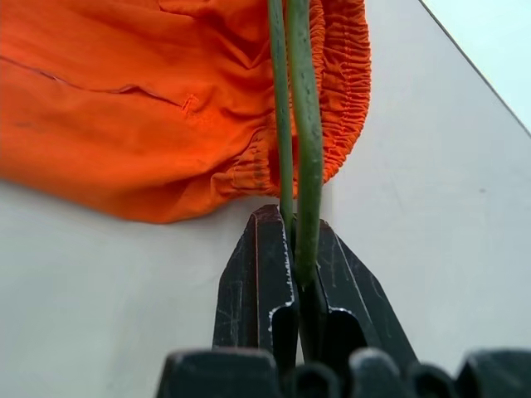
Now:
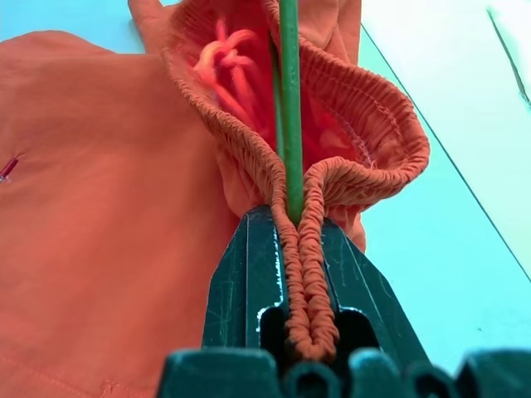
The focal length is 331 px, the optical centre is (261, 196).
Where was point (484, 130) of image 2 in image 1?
out of view
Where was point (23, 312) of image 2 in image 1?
out of view
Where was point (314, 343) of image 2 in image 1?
moved
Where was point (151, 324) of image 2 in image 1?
[69, 184]
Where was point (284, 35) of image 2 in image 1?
moved
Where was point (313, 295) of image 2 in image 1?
moved
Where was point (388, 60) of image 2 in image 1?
out of view
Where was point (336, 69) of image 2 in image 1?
moved
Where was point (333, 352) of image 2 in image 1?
on the gripper
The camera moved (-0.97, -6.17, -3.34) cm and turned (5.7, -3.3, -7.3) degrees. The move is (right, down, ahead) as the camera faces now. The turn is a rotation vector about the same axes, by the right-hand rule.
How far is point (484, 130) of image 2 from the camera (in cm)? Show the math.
Same point in image 1: out of view, so can't triangulate
Depth ≈ 31.9 cm
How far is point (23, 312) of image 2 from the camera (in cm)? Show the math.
Same point in image 1: out of view, so can't triangulate
Depth ≈ 14.0 cm
